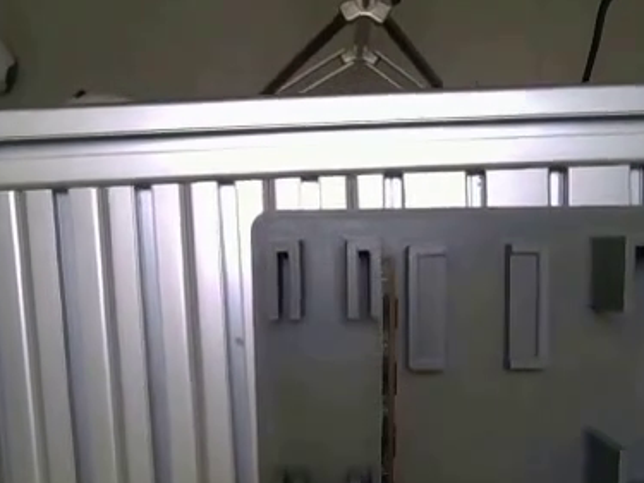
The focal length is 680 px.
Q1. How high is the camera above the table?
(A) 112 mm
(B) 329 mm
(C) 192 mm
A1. (B) 329 mm

